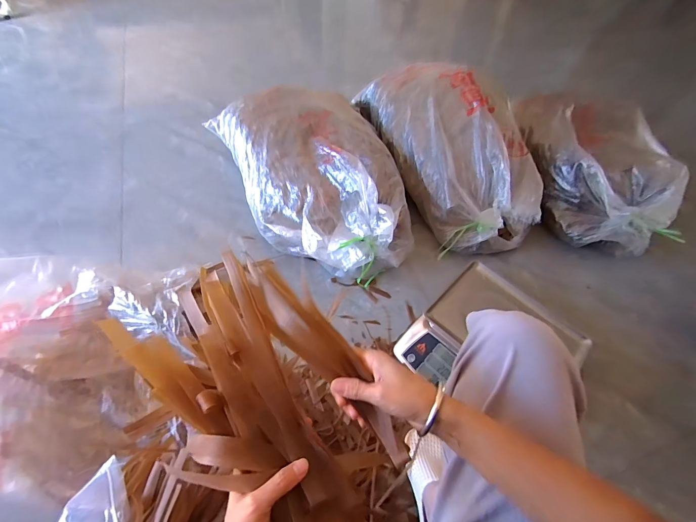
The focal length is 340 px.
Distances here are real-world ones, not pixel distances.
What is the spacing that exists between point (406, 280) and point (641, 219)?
0.72 metres

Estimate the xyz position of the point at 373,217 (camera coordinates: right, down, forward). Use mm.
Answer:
(63, -110, 867)

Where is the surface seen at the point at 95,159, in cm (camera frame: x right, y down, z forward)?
(-86.7, -35.0, 118.1)

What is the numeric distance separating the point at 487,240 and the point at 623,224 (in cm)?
39.1

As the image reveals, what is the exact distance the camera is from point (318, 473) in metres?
0.35

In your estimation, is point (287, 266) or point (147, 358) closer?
point (147, 358)

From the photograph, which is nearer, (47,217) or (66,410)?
(66,410)

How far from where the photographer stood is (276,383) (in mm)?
385

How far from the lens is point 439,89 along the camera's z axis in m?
1.12

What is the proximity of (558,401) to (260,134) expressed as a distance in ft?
3.13

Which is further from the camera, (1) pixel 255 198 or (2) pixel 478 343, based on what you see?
(1) pixel 255 198

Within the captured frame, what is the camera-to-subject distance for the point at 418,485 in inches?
26.67

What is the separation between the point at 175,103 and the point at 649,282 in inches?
71.23

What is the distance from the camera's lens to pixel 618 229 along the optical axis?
102.7 cm

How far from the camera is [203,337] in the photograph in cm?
36.2

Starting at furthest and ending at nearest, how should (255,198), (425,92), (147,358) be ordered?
(425,92) → (255,198) → (147,358)

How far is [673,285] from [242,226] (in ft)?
4.30

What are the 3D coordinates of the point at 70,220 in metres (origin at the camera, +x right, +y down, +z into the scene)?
(-0.816, -0.120, 1.013)

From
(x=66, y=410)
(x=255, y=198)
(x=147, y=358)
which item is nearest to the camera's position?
(x=147, y=358)

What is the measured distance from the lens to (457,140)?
1060 millimetres

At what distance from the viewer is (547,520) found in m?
0.33

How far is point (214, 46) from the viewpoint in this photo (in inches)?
66.32

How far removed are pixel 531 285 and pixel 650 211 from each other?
395 mm
